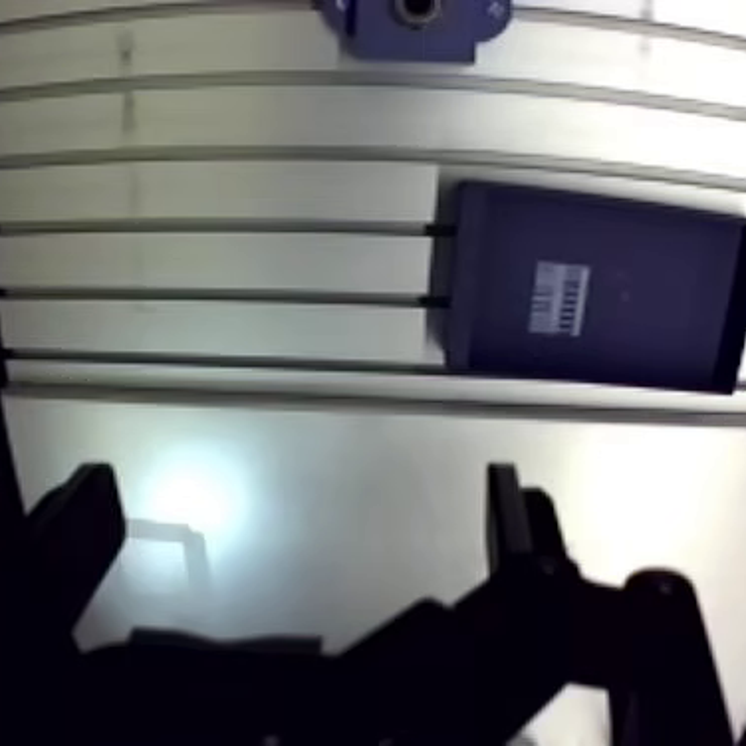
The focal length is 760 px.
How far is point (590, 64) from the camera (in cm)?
45.6
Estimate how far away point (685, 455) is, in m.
0.56
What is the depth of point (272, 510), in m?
0.57
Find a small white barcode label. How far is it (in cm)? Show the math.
Location: (560, 294)
Edge pixels: (555, 334), (563, 265)
Size in the image = √((563 − 555)² + (334 − 265)²) = 69 px
Actual size ≈ 4.8 cm
Depth = focal length × actual size ÷ size in the image = 760 × 4.8 ÷ 69 = 52.9 cm
